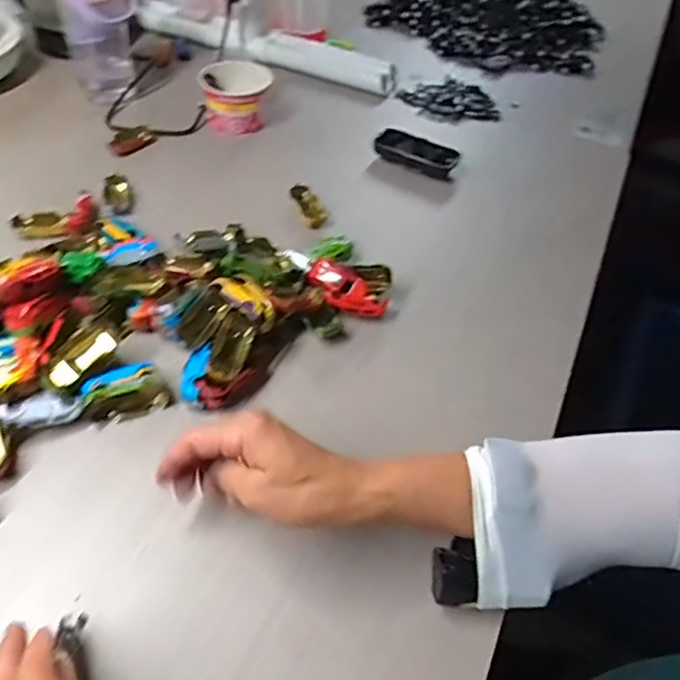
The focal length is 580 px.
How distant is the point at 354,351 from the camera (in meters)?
0.56

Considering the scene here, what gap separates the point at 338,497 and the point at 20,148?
640 mm

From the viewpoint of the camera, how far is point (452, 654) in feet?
1.28

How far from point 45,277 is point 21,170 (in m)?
0.28

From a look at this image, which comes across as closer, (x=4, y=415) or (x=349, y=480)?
(x=349, y=480)

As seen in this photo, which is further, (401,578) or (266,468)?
(401,578)

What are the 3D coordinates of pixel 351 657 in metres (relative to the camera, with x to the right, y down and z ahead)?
(0.006, 0.210, 0.397)

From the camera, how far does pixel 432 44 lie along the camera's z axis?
38.25 inches

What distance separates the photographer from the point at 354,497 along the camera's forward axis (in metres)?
0.36

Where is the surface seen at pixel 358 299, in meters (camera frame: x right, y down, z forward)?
(0.016, -0.039, 0.564)

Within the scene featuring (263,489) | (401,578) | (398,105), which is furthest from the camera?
(398,105)

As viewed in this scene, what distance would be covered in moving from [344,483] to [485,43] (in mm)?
834

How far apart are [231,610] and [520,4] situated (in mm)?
950

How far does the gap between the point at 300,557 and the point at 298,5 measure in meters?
0.89

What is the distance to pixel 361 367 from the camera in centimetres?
56.7

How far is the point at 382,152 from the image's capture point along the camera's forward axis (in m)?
0.74

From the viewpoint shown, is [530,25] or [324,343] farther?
[530,25]

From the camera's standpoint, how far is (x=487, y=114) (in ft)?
2.75

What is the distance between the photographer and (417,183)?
755 millimetres

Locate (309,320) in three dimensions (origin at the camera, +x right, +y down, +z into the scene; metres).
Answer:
(-0.030, -0.018, 0.552)

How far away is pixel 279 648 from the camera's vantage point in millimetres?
399

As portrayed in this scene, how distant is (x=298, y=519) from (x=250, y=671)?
12.2 centimetres

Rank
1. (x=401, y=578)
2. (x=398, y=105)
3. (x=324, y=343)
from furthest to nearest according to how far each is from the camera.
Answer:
(x=398, y=105)
(x=324, y=343)
(x=401, y=578)
